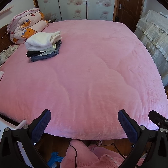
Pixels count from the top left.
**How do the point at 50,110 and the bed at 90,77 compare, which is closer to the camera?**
the point at 50,110

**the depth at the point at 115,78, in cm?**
~46.2 centimeters

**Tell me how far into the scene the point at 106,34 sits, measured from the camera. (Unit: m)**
~0.784 meters

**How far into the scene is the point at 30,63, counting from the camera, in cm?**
~57.6 centimeters

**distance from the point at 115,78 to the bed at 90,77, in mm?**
~157 millimeters

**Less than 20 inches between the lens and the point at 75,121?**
yes

